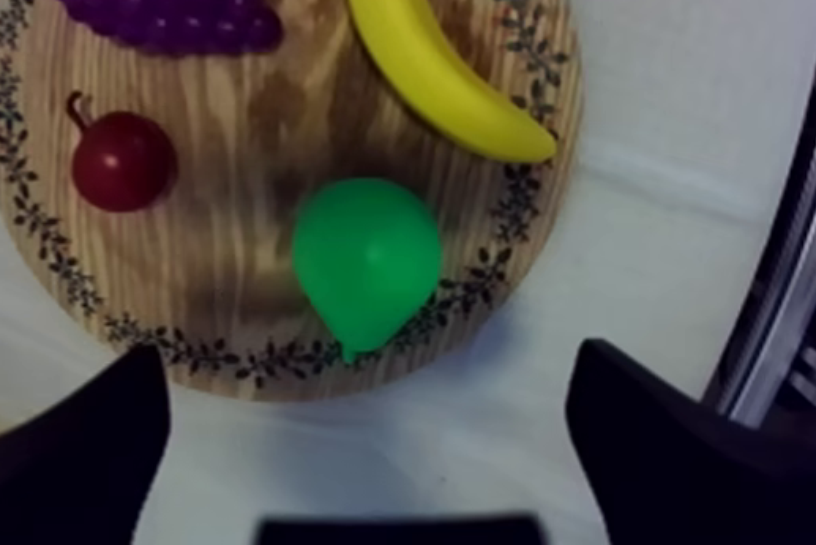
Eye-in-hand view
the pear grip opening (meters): 0.068
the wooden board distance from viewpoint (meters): 0.320
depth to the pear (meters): 0.264
